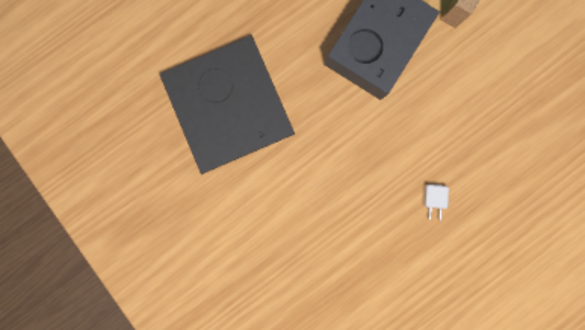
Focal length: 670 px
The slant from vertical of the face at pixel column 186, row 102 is 90 degrees.
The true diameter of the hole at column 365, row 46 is 4 cm.
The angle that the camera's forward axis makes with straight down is 3 degrees.
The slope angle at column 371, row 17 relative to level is 0 degrees.
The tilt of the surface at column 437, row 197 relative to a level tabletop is 1 degree.
